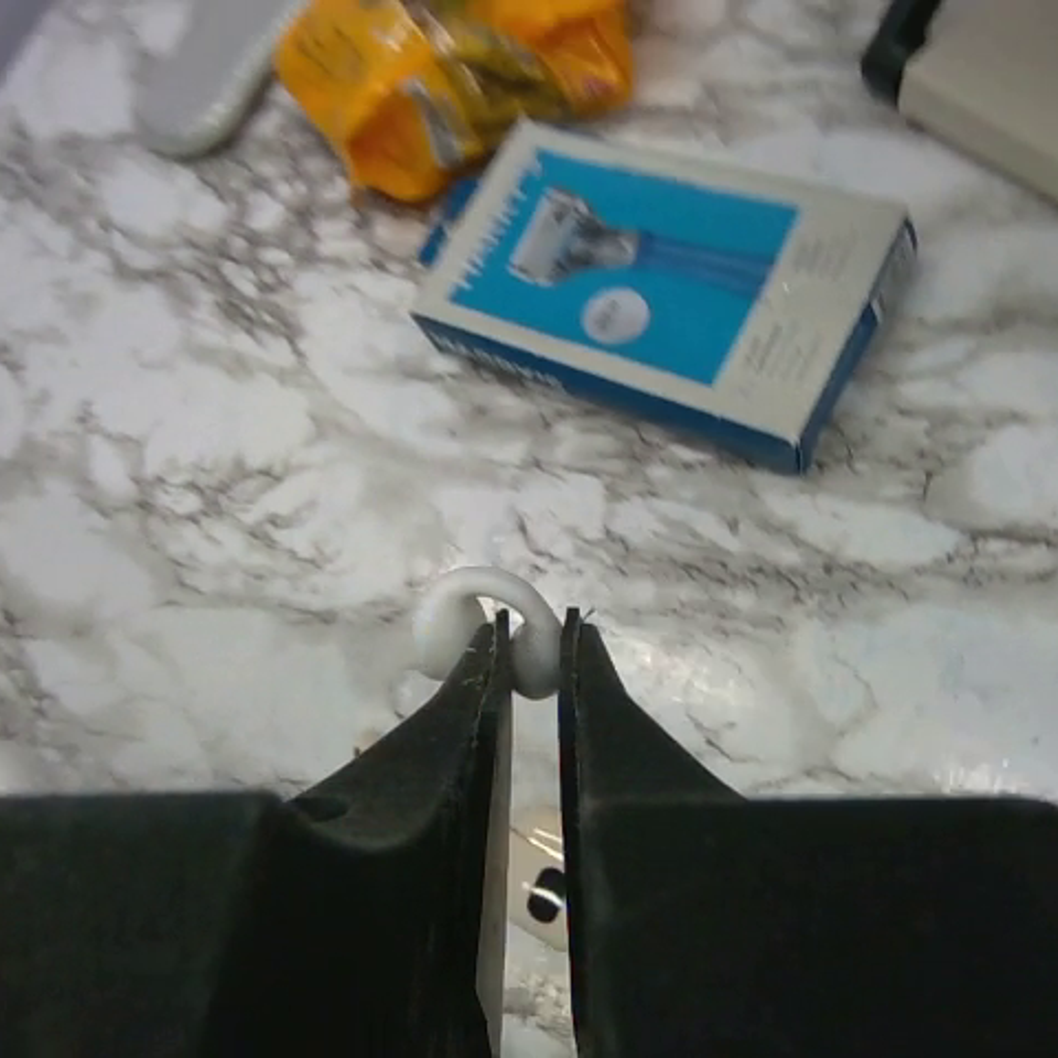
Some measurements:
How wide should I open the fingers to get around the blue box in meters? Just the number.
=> 0.118
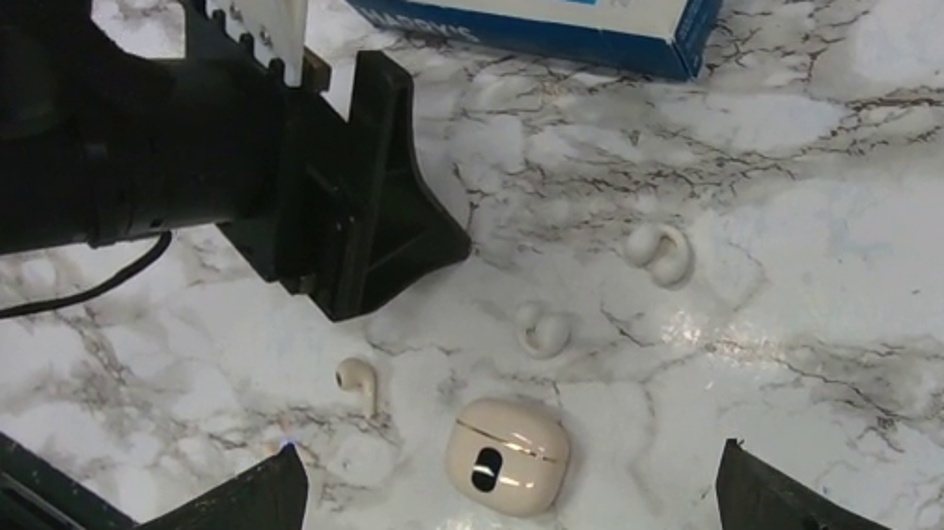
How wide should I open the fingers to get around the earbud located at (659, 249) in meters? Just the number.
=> 0.028
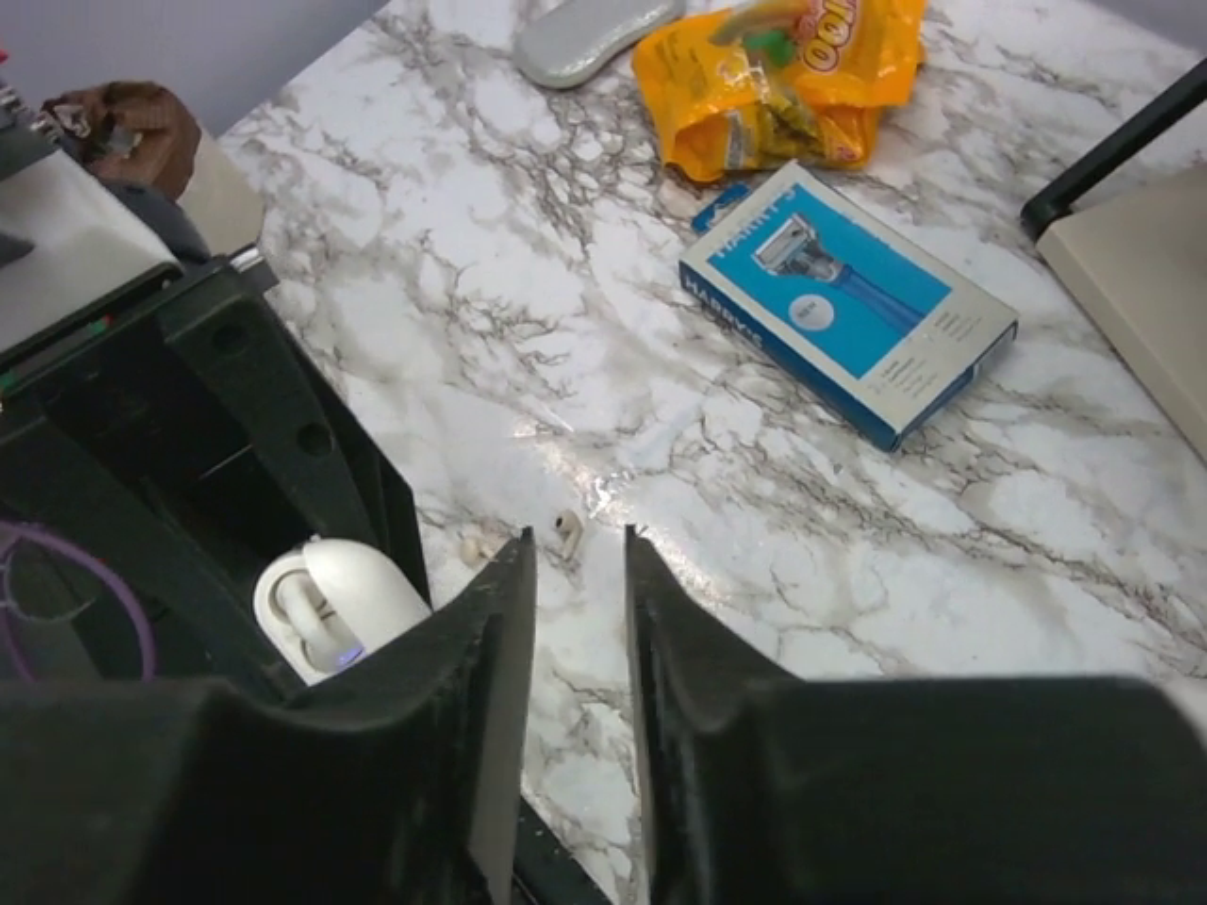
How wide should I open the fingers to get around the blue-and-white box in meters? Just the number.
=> 0.118
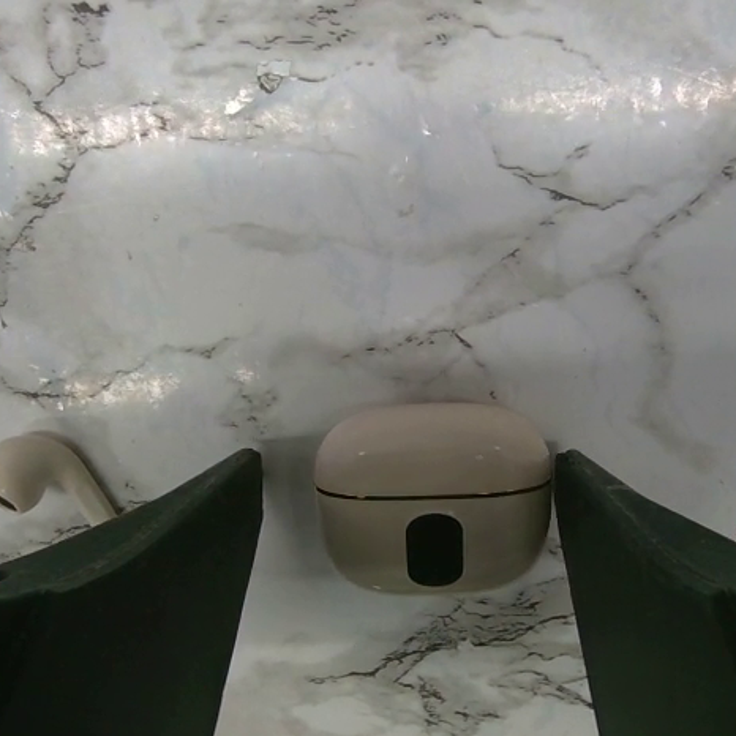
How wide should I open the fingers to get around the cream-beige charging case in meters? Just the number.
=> 0.051
